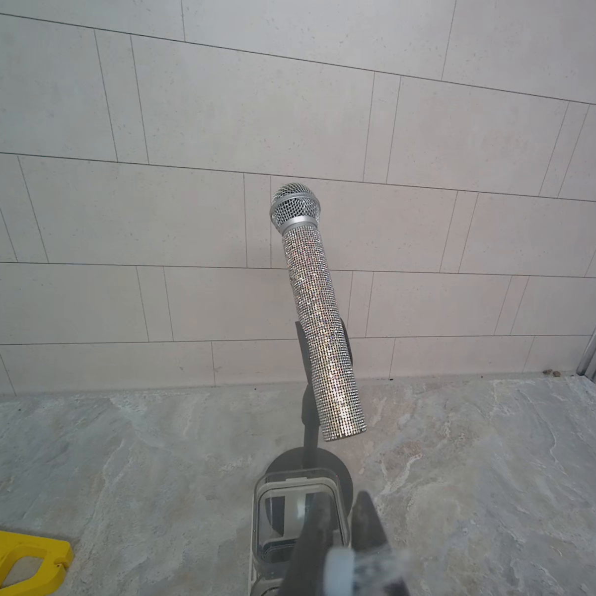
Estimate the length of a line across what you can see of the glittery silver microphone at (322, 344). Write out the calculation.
Real span: about 21.6 cm
Edges: (289, 183), (342, 438)
Span in pixels = sqrt((342 - 289)^2 + (438 - 183)^2) = 260 px
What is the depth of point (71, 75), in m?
0.379
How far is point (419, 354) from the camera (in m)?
0.631
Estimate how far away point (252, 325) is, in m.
0.549
